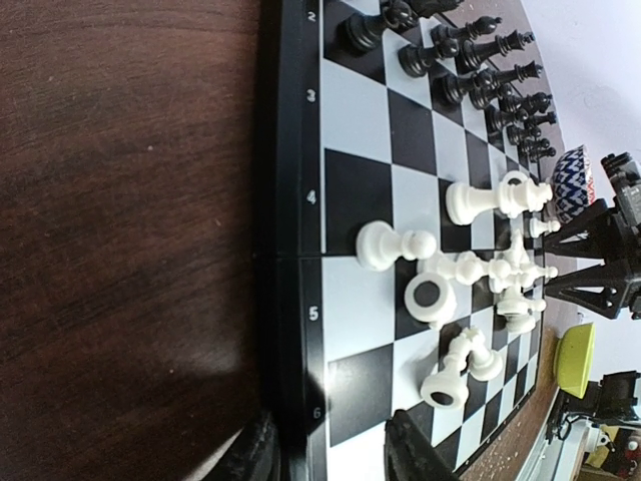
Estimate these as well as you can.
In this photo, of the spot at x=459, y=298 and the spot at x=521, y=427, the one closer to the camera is the spot at x=459, y=298.
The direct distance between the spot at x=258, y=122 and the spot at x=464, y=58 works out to 13.0 cm.
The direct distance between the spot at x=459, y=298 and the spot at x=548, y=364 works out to 34.3 cm.
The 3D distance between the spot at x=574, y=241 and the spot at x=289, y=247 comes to 31.3 cm.
